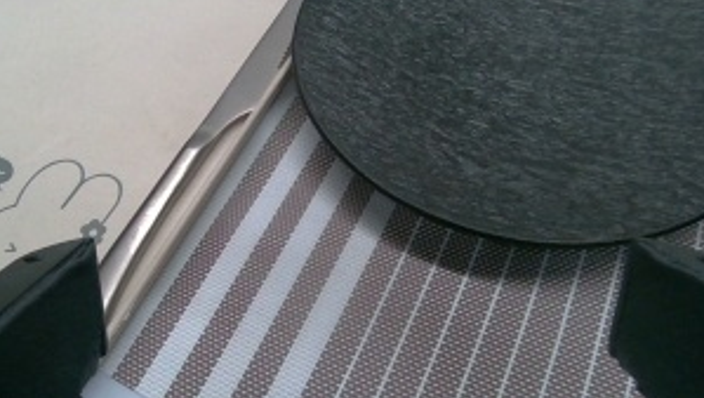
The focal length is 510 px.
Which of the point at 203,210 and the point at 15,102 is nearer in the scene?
the point at 203,210

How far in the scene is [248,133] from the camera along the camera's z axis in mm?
236

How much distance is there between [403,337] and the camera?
0.631ft

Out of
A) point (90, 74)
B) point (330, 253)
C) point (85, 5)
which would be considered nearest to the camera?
point (330, 253)

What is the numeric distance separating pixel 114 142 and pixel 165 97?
35mm

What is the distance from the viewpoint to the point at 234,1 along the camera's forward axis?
28.8 cm

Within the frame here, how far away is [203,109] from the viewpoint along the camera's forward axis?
250 millimetres

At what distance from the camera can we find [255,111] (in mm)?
239

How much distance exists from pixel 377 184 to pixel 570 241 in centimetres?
7.3

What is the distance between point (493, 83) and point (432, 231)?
0.078 metres

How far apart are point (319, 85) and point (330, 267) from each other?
8.1cm

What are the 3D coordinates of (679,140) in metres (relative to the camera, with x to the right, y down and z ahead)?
(0.132, -0.024, 0.221)

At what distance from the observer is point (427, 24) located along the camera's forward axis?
0.260m

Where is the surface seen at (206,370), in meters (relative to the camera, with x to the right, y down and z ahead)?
(-0.055, 0.065, 0.186)

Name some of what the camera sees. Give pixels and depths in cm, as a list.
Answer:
- striped placemat (373, 330): 19.4 cm

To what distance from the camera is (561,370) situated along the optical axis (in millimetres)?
187

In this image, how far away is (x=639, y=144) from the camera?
0.222 meters

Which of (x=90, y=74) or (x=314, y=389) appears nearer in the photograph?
(x=314, y=389)
